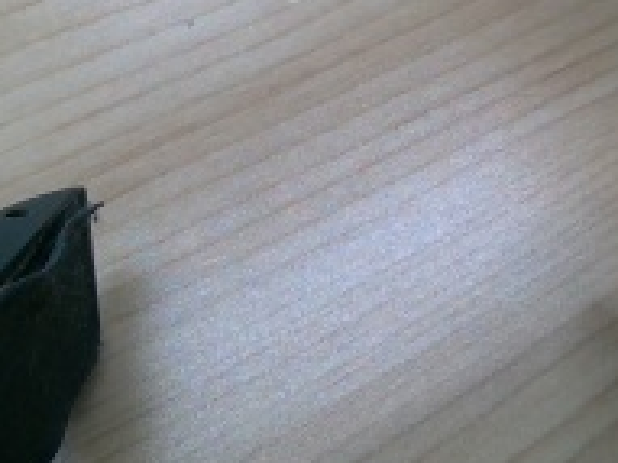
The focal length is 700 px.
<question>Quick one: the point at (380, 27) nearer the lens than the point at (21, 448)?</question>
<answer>No.</answer>
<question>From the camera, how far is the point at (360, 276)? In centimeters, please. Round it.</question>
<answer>11</answer>
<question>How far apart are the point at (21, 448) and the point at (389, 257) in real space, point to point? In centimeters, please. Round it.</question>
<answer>6</answer>
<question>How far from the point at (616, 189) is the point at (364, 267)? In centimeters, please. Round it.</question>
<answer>4</answer>
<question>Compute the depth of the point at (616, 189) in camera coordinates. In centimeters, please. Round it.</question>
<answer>12</answer>
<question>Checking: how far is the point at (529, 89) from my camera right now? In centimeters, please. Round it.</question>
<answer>13</answer>
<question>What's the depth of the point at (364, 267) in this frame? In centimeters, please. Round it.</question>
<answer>11</answer>
